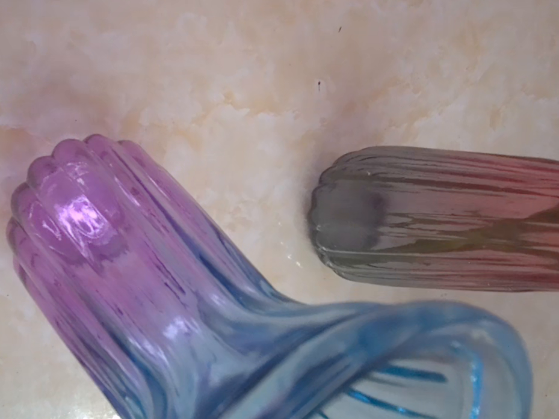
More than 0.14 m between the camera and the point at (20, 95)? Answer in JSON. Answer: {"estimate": true}
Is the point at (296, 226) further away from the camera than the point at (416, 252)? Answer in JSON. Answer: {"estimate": true}
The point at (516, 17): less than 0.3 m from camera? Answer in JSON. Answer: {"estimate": false}
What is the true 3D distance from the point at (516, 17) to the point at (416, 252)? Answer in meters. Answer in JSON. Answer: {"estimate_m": 0.333}
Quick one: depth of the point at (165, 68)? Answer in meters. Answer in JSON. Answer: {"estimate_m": 0.284}
